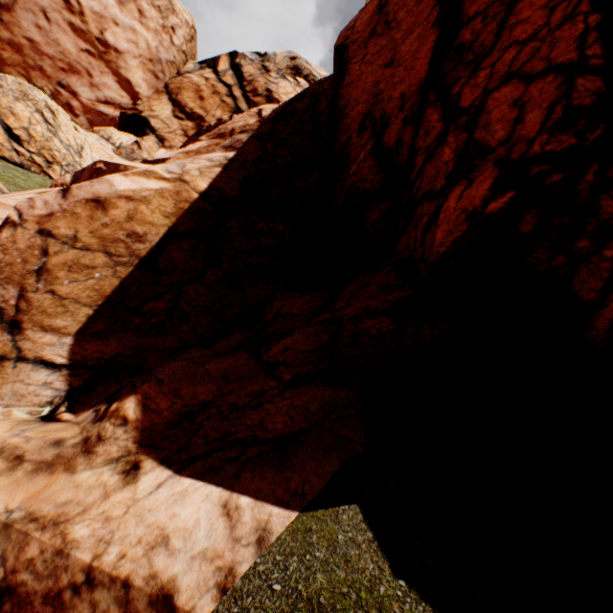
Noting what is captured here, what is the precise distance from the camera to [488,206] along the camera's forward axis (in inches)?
221

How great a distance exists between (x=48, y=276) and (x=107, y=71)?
1239 inches

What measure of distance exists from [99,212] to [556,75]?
9.75 metres

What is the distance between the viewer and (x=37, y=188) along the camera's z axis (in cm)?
1655

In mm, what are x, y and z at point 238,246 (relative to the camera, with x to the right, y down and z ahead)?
(-1993, -1767, 9047)

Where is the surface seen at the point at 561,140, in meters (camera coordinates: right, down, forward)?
(4.20, -2.74, 5.05)

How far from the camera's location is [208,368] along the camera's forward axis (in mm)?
5465

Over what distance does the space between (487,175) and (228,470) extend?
6.70 m

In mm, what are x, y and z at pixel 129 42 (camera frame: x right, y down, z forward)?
(-16216, -24214, 28125)

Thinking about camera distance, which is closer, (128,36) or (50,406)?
(50,406)

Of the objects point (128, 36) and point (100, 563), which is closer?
point (100, 563)

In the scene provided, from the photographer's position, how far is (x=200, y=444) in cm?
473

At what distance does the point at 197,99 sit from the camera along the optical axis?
30516 millimetres

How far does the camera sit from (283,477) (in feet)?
14.0

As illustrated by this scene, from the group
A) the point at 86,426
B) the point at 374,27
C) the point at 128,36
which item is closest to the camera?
the point at 86,426

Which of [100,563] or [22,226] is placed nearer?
[100,563]

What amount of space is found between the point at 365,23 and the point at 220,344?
11.5m

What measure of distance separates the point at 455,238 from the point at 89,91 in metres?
35.5

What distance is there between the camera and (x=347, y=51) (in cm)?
1067

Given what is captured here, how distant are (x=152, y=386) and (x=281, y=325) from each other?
2.78 metres

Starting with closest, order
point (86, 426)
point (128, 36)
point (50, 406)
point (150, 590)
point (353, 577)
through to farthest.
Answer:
point (353, 577) < point (150, 590) < point (86, 426) < point (50, 406) < point (128, 36)

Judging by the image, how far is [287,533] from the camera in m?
3.76

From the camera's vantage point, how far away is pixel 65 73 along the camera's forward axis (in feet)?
85.0
